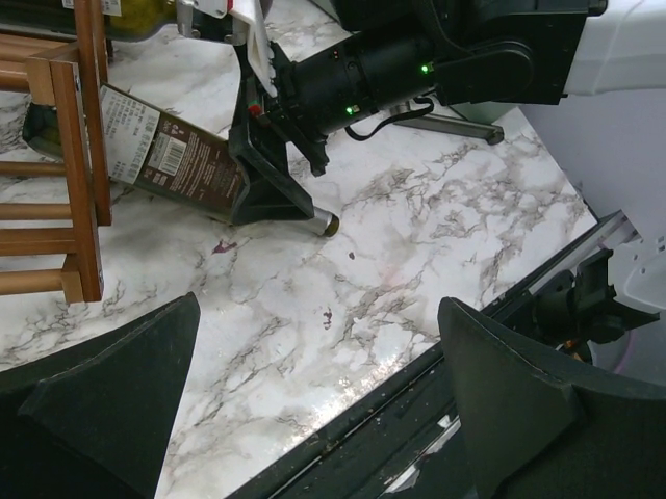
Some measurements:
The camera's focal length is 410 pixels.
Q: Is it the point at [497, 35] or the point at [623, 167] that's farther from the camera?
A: point at [623, 167]
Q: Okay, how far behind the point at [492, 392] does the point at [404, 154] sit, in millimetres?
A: 473
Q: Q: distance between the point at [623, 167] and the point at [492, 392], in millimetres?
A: 750
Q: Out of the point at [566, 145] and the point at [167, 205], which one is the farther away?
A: point at [566, 145]
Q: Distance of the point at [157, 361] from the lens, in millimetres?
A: 115
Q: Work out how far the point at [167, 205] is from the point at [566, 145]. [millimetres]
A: 677
